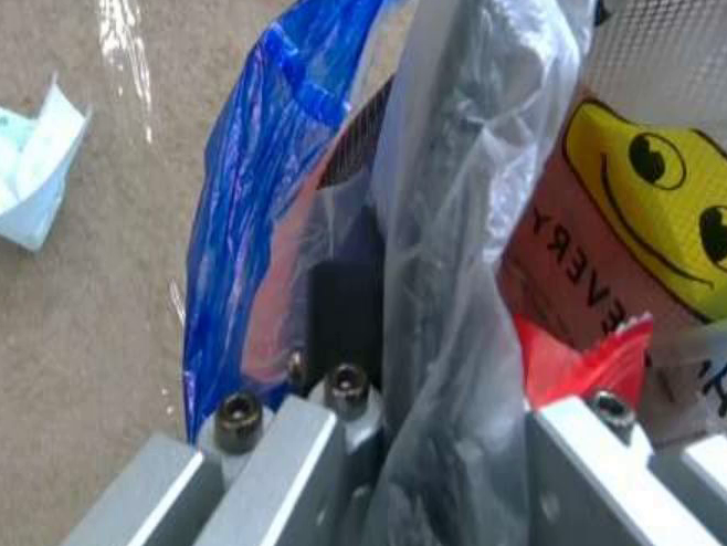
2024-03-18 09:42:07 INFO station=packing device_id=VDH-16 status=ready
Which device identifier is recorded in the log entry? VDH-16
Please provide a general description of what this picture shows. The picture shows a close view of metallic gripper parts amid assorted plastic packaging, with a pale, folded, paper-like item lying on a brownish surface to the left.
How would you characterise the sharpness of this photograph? The photograph is somewhat soft and lacks fine detail.
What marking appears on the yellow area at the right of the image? It bears a cartoon smiling face outlined in black.
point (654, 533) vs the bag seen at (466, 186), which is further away That would be the bag seen at (466, 186).
